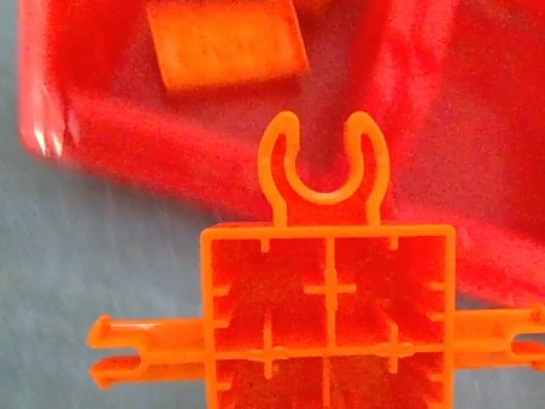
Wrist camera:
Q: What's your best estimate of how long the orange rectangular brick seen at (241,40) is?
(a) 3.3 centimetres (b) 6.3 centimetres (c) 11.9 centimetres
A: (b)
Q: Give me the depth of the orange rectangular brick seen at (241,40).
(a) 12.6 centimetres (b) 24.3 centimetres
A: (b)
